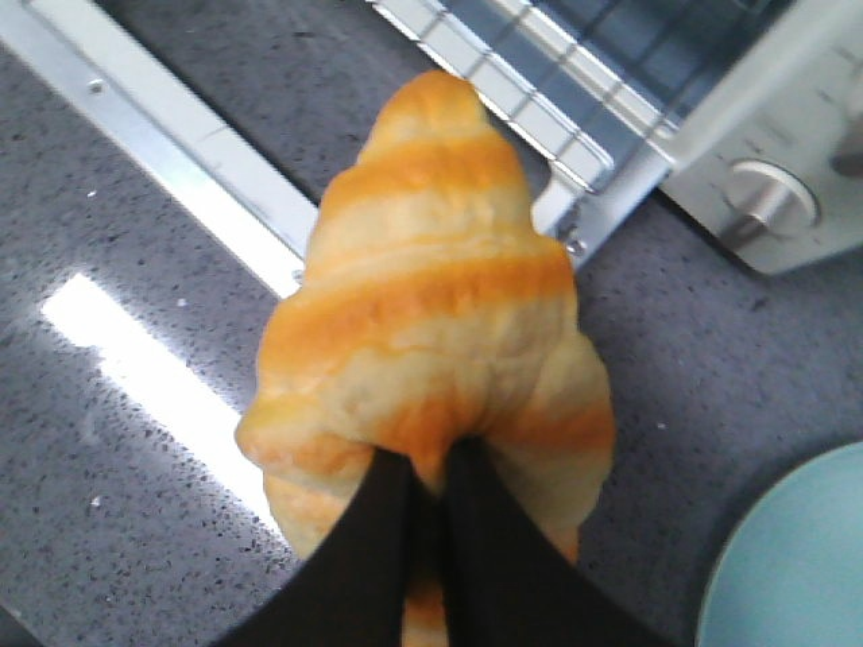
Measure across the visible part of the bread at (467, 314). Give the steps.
Physical size ~ 5.7 cm
Edges: (275, 311), (576, 317)
Apparent size = sqrt((576 - 275)**2 + (317 - 311)**2) = 301 px
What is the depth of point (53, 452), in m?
0.297
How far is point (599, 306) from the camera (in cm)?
32.7
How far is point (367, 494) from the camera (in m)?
0.093
